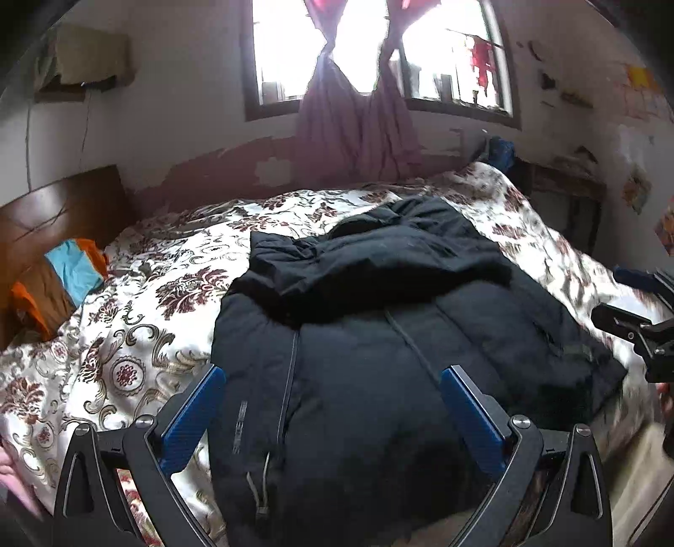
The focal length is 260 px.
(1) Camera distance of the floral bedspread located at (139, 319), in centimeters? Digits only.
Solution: 33.7
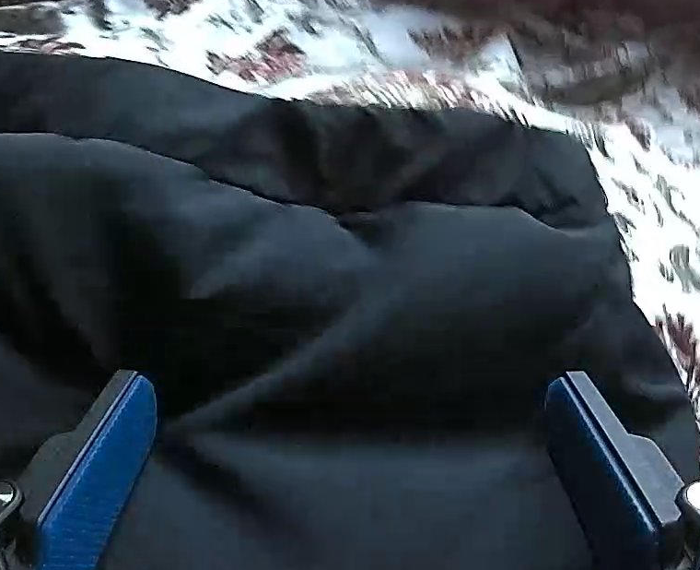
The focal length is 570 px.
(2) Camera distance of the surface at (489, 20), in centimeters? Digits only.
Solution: 79.6
